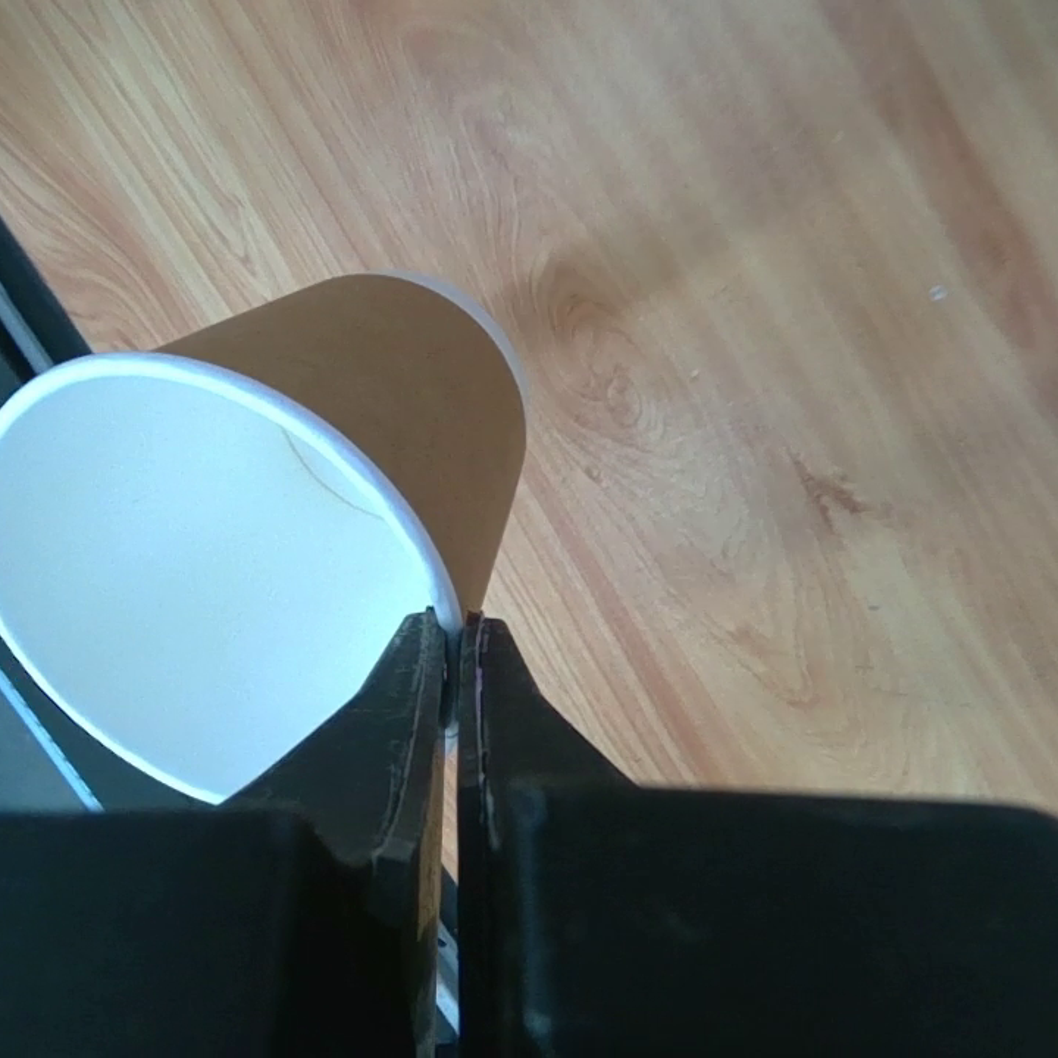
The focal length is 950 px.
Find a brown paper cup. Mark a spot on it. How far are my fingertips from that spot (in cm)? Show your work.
Where the fingertips would meet: pixel (445, 634), depth ≈ 14.9 cm
Brown paper cup: pixel (243, 487), depth ≈ 19.2 cm
Forward = object depth - fingertip depth = 19.2 - 14.9 = 4.3 cm
Right of the fingertips ≈ -4.1 cm
Down from the fingertips ≈ -2.5 cm
Straight-line distance = √(forward² + right² + down²) = √(4.3² + (-4.1)² + (-2.5)²) = 6.4 cm
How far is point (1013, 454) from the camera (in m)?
0.245
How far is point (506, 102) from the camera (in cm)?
26.1
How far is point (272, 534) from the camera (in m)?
0.193
